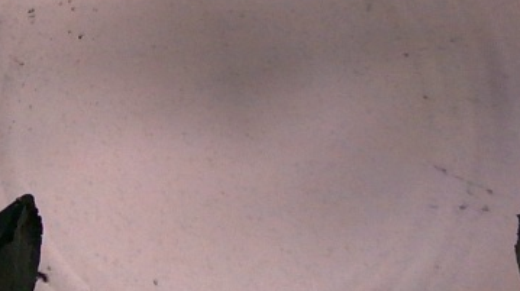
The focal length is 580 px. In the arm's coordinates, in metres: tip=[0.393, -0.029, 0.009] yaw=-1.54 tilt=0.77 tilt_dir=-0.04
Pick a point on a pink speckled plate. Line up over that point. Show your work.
Pink speckled plate: pixel (217, 23)
Spot straight below the gripper: (224, 230)
Error right in the image: about -0.005 m
Error up in the image: about 0.074 m
Image right, in the arm's axes = (cos(yaw), sin(yaw)) = (cos(-1.54), sin(-1.54)) = (0.031, -1.000)
Image up, in the arm's axes = (-sin(yaw), cos(yaw)) = (1.000, 0.031)
Move = error right * image right + error up * image up = -0.005 * (0.031, -1.000) + 0.074 * (1.000, 0.031) = (0.074, 0.007) m
Target = tip + move = (0.393, -0.029) + (0.074, 0.007) = (0.467, -0.022) m
Distance to move = sqrt(0.074^2 + 0.007^2) = 0.074 m
Lined up to begin with (within 0.02 m)? 0.074 >= 0.02, so no
